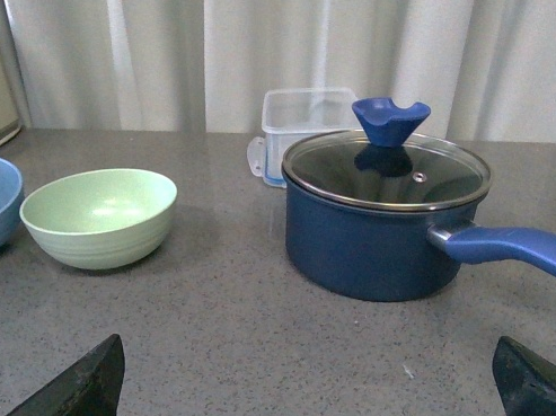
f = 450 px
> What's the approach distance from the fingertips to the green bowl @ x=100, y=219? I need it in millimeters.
337 mm
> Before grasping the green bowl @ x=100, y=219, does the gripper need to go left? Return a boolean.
true
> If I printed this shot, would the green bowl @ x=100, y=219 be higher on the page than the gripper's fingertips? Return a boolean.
true
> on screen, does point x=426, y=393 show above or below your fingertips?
below
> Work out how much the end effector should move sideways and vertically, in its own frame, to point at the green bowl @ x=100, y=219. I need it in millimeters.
left by 176 mm, down by 137 mm
